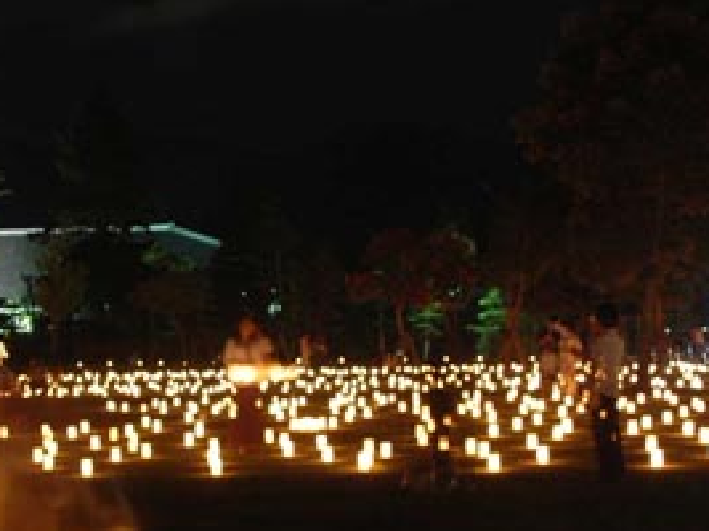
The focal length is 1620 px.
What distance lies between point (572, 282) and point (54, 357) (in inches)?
738

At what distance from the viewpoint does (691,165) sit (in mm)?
41454

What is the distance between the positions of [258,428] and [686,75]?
2328 centimetres

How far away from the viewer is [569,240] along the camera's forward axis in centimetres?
4785

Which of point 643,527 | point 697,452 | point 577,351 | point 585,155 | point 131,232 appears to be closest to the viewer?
point 643,527

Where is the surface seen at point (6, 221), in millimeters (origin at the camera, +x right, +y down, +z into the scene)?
(-16407, -2108, 75740)

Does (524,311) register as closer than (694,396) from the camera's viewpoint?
No

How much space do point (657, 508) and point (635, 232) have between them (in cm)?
3144

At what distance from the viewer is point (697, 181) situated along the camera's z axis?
1641 inches

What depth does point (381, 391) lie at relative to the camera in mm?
35242

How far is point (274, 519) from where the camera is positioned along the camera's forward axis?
44.1 ft

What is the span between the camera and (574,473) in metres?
17.0

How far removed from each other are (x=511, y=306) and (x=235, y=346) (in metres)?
31.9

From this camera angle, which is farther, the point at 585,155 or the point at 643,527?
the point at 585,155

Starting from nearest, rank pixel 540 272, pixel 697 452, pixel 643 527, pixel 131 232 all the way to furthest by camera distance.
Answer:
pixel 643 527, pixel 697 452, pixel 540 272, pixel 131 232

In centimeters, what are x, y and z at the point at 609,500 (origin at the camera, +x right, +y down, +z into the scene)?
(225, 209, 1452)

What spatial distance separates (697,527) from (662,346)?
33.1 m

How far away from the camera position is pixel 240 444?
20.8 metres

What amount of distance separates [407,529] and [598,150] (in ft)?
99.0

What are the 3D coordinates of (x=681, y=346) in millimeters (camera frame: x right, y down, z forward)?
(12618, 3203, 64356)

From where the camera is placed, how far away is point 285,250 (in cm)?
6049

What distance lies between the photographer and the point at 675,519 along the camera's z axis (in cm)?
1310
